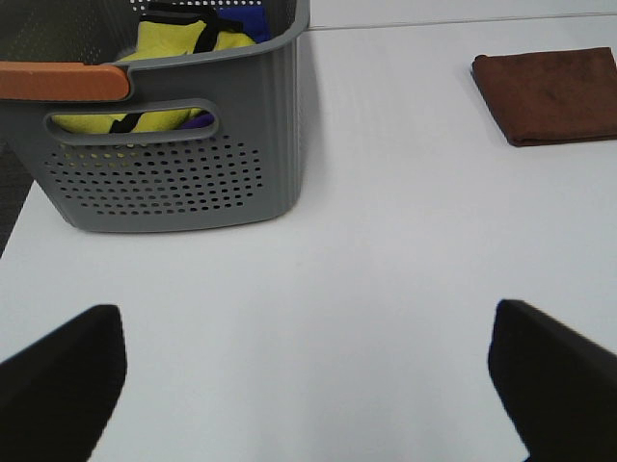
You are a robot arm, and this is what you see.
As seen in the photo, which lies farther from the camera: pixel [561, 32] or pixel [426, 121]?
Pixel [561, 32]

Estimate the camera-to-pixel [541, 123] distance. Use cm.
48.9cm

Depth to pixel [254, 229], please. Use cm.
43.9cm

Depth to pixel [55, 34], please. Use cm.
48.0cm

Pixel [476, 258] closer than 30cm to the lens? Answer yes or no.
No

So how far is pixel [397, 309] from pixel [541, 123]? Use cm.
25.9cm

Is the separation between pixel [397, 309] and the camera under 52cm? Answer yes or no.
Yes

